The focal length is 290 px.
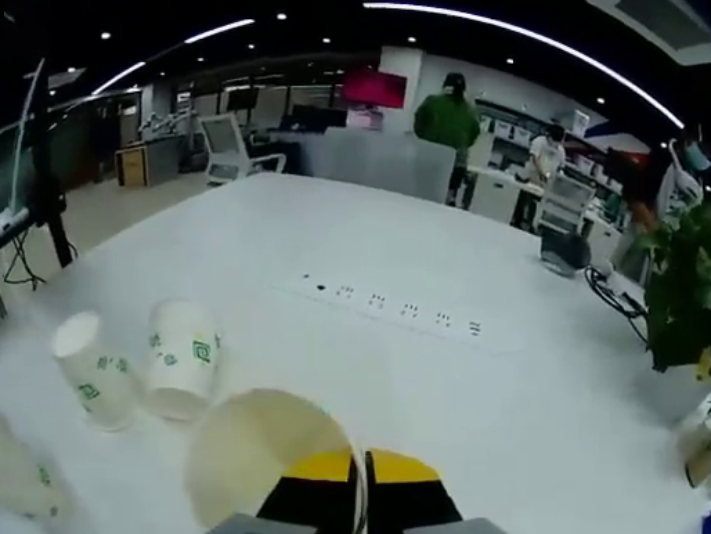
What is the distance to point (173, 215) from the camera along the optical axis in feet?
1.91

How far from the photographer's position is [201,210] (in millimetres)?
609

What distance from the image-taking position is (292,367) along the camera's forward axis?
25.4cm

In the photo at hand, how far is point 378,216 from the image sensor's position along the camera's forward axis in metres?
0.66

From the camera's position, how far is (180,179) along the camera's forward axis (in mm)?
3962

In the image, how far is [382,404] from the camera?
0.23m

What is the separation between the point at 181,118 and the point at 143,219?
2561 mm

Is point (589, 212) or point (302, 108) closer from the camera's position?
point (589, 212)

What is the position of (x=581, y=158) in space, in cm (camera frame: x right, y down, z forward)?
(352.3, -188.2, 334.1)

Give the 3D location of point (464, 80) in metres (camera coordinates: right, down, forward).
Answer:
(0.764, -1.385, 1.692)

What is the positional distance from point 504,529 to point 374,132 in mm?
976

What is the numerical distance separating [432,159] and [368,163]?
201mm

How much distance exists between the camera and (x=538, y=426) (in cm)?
21.1

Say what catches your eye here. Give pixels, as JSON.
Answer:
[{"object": "lifted cup", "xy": [262, 468]}]

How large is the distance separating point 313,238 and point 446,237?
11.23 inches

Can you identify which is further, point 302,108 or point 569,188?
point 302,108

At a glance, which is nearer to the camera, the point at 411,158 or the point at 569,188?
the point at 411,158

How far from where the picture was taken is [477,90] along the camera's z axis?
11.568 ft
